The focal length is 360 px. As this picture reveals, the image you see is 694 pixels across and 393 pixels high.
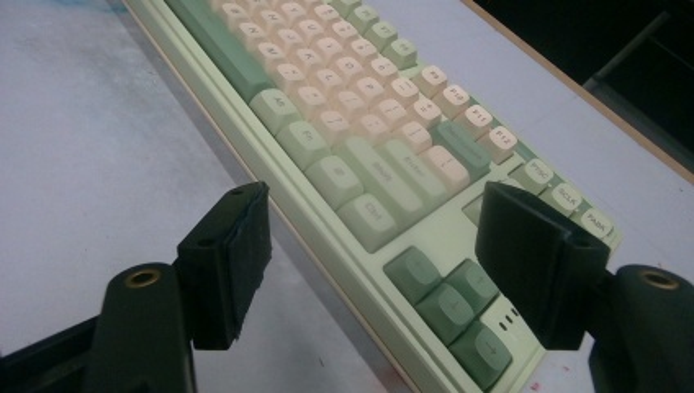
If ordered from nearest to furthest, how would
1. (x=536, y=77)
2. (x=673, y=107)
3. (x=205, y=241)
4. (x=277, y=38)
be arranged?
(x=205, y=241)
(x=277, y=38)
(x=536, y=77)
(x=673, y=107)

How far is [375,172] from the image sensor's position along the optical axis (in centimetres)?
16.1

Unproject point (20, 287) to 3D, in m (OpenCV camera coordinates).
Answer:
(-0.107, 0.030, 0.116)

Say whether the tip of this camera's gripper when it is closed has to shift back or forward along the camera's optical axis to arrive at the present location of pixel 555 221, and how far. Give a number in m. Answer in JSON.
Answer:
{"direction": "back", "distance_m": 0.038}

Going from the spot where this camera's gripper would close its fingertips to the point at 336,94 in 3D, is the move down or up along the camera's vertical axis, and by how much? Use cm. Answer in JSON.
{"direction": "up", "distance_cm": 6.2}

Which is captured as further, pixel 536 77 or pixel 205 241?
pixel 536 77

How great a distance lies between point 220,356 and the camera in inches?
4.89

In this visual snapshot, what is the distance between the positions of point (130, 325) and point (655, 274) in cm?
9.2

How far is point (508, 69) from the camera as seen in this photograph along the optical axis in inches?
14.24

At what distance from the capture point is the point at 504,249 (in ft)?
0.290

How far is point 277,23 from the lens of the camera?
0.681 feet

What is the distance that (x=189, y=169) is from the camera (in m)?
0.165

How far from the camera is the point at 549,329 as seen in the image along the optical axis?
0.073 metres

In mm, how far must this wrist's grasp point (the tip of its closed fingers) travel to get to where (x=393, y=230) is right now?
40

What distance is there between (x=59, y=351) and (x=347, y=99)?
0.157m

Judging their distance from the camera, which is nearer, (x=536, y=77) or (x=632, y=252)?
(x=632, y=252)

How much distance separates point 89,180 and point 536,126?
1.057 ft

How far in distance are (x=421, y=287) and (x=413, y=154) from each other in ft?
0.229

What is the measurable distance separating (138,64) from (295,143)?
0.353 feet

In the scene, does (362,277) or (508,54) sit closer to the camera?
(362,277)

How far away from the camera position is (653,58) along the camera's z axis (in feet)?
4.085

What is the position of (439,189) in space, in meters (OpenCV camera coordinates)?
(0.044, -0.003, 0.168)

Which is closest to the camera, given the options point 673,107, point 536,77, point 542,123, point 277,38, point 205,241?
point 205,241

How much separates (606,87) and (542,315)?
1.681m

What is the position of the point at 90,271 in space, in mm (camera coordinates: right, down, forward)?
(-91, 27, 126)

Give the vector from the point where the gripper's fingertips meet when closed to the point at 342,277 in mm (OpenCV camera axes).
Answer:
(-10, 26, 33)

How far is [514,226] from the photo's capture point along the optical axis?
8.5 centimetres
